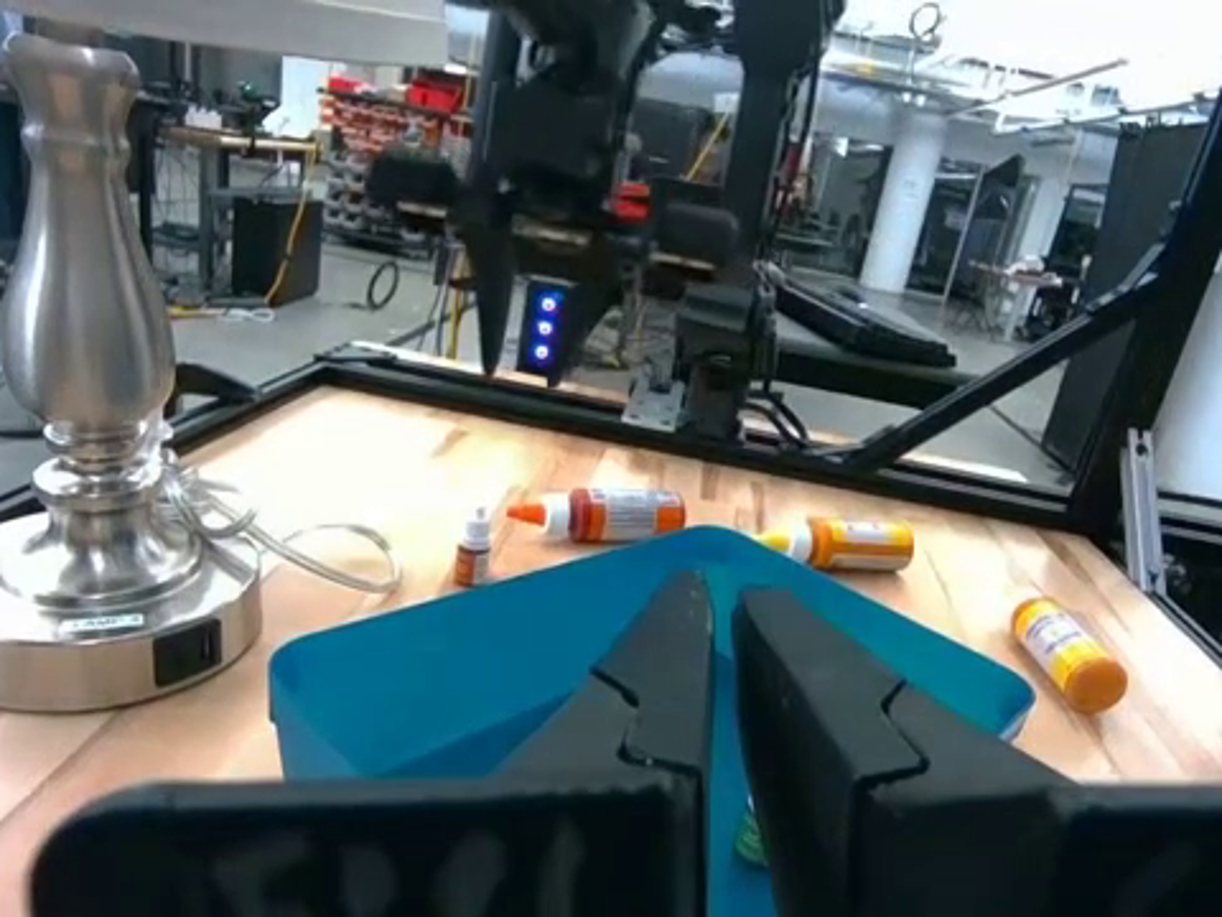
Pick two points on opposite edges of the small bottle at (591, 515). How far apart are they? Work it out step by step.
Physical span ≈ 13.3 cm
Endpoints: (507, 515), (686, 515)
Span in the image = 686 − 507 = 179 px
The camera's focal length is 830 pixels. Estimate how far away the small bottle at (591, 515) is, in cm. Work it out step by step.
Distance = focal length × physical span / span in the image = 830 × 13.3 / 179 = 61.7 cm
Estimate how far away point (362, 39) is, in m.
0.305
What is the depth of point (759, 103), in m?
0.657
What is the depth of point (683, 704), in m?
0.069
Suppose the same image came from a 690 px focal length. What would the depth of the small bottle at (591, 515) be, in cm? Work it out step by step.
Distance = focal length × physical span / span in the image = 690 × 13.3 / 179 = 51.3 cm
